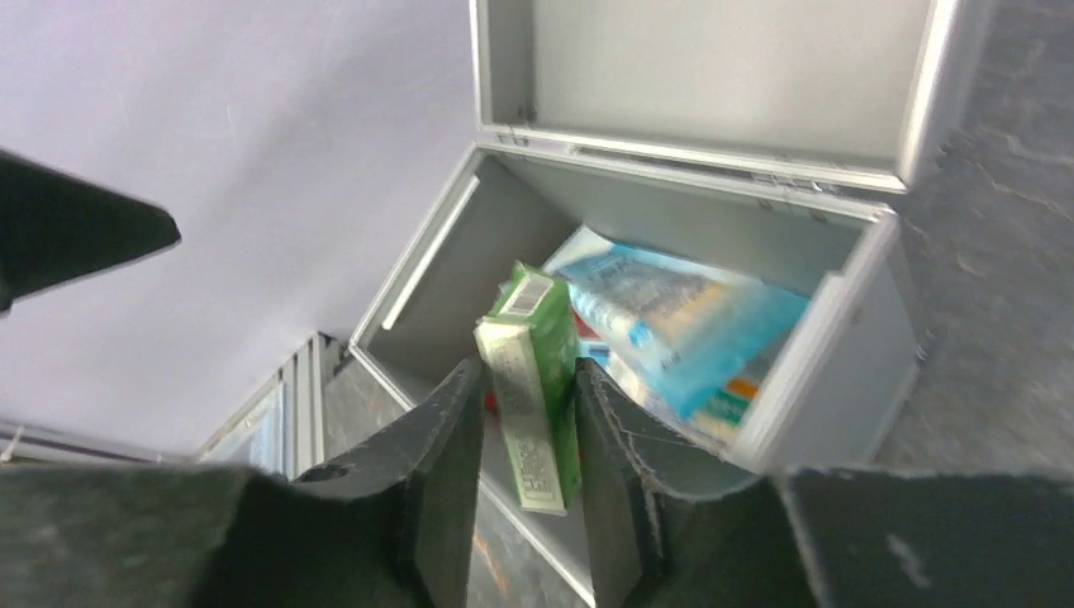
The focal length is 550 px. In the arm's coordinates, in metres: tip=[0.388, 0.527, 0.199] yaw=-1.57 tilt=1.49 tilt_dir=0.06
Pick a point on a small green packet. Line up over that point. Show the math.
Small green packet: pixel (527, 335)
Going straight down, the gripper lands at: (743, 501)
Error right in the image ~ 0.018 m (measured in the arm's xy plane; from this camera angle, the point appears left of the landing spot)
Error up in the image ~ -0.008 m (measured in the arm's xy plane; from this camera angle, the point appears above the landing spot)
Image right, in the arm's axes = (cos(yaw), sin(yaw)) = (cos(-1.57), sin(-1.57)) = (0.001, -1.000)
Image up, in the arm's axes = (-sin(yaw), cos(yaw)) = (1.000, 0.001)
Move = error right * image right + error up * image up = 0.018 * (0.001, -1.000) + (-0.008) * (1.000, 0.001) = (-0.008, -0.018) m
Target = tip + move = (0.388, 0.527) + (-0.008, -0.018) = (0.380, 0.509) m
Distance to move = sqrt((-0.008)**2 + (-0.018)**2) = 0.01970 m
Lined up before moving (within 0.02 m)? 0.01970 < 0.02, so yes
